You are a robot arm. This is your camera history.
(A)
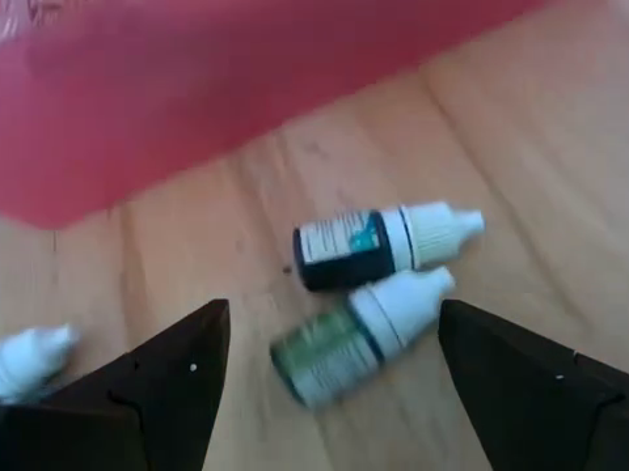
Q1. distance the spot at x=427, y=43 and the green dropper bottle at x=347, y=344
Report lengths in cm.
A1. 10.6 cm

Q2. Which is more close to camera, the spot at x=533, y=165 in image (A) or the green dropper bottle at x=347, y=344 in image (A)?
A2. the green dropper bottle at x=347, y=344 in image (A)

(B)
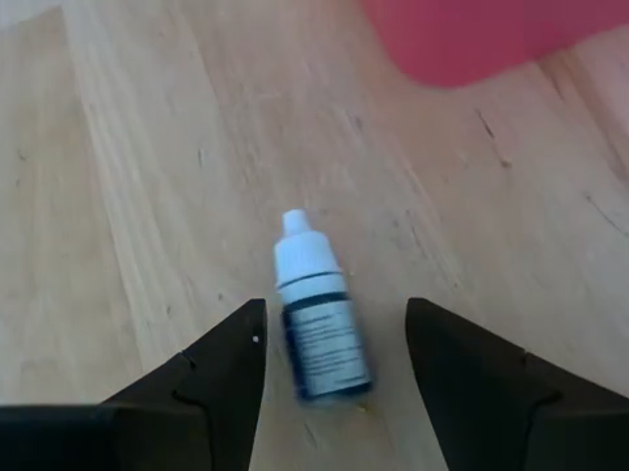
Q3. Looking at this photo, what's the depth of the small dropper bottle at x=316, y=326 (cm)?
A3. 9.0 cm

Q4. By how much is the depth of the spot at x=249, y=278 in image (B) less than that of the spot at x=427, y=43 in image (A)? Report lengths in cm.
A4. 4.7 cm

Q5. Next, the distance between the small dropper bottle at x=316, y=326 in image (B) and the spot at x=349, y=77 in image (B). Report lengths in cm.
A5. 6.1 cm

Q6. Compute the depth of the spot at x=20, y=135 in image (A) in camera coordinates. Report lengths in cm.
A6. 11.2 cm

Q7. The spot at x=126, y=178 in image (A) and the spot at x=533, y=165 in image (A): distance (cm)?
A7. 13.0 cm

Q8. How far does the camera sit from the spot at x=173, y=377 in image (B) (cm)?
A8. 6.5 cm

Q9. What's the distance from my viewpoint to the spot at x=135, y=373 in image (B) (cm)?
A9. 9.5 cm

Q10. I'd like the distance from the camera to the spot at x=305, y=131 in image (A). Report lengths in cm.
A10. 14.8 cm

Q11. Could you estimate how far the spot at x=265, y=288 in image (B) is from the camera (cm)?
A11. 9.8 cm

